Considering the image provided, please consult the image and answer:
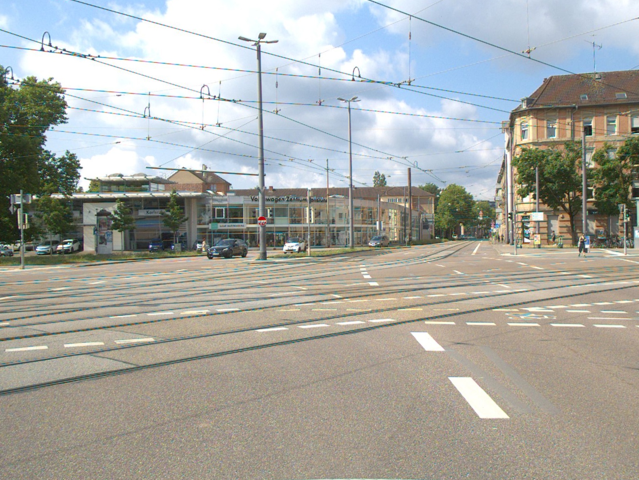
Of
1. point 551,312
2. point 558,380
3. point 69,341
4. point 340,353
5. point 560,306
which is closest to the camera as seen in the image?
point 558,380

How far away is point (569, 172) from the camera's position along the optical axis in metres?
65.5

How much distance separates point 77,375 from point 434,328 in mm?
5503

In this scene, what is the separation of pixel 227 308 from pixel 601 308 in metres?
7.52

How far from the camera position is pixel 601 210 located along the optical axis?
228ft

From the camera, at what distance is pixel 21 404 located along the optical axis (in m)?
5.91

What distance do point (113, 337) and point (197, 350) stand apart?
205 cm

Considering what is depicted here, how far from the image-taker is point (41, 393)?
628 centimetres

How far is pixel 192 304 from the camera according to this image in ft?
47.5

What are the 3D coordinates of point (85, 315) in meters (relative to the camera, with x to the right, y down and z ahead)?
(-4.52, 1.39, 12.71)

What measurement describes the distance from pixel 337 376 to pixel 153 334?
401cm

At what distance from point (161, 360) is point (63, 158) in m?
64.7

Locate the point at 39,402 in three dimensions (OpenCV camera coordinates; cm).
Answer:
(-254, 140, 598)

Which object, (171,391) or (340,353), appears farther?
(340,353)

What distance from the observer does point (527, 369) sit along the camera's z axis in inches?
286

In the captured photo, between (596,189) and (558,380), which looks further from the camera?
(596,189)

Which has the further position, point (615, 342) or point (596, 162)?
point (596, 162)

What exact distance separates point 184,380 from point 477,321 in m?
5.77

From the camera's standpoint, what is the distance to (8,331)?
10775mm

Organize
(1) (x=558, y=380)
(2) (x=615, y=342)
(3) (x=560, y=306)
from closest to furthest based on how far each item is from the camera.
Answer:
(1) (x=558, y=380)
(2) (x=615, y=342)
(3) (x=560, y=306)

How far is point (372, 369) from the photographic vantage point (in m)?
7.26

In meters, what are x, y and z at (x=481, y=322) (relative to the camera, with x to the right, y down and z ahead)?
(2.70, 1.31, 10.87)

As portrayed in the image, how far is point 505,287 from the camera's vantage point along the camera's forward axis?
17.5 meters
